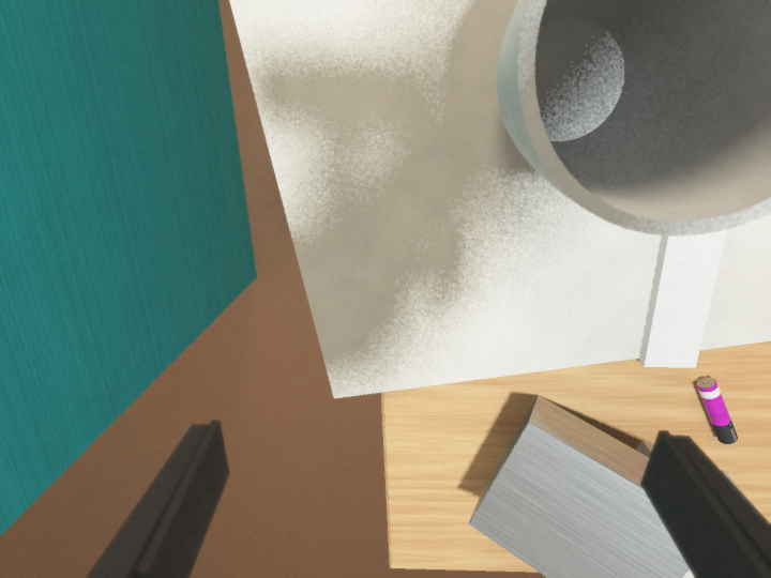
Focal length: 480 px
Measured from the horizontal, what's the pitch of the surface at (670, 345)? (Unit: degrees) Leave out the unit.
0
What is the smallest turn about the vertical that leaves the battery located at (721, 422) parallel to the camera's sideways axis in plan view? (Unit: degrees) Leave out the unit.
61
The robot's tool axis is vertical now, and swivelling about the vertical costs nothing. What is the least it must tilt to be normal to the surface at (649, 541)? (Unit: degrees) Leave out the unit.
23
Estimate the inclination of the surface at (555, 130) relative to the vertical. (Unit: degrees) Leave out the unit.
90
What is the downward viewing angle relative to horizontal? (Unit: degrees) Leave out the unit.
70
